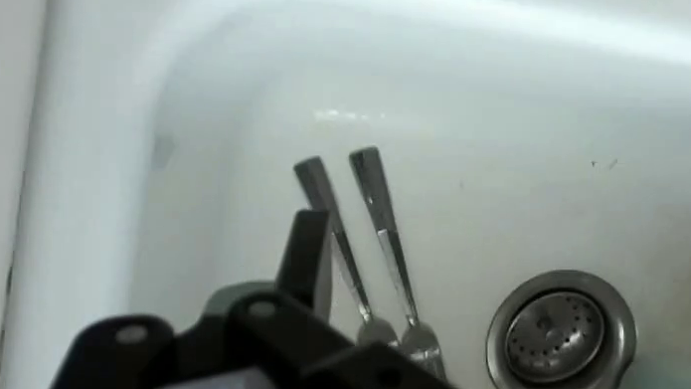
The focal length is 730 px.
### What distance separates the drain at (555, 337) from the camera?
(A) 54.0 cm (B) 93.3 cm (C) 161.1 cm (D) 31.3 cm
A

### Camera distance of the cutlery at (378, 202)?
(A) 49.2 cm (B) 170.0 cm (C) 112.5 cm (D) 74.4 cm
A

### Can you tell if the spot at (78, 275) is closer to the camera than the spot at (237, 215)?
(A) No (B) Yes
B

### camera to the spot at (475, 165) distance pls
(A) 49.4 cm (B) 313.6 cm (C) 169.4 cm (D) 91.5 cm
A

